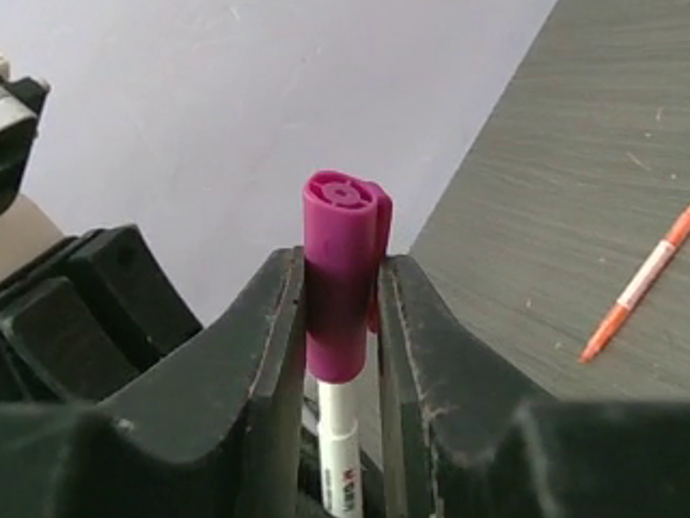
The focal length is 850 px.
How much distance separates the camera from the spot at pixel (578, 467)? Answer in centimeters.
Around 3.4 centimeters.
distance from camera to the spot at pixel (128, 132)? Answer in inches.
Around 30.8 inches.
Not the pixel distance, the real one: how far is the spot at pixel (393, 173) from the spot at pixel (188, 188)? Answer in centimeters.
Around 21.1 centimeters.
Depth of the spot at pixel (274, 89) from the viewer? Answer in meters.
Around 0.818 meters.
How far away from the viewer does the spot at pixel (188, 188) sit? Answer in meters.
Around 0.811 meters.
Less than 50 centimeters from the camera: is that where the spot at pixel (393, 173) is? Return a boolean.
False
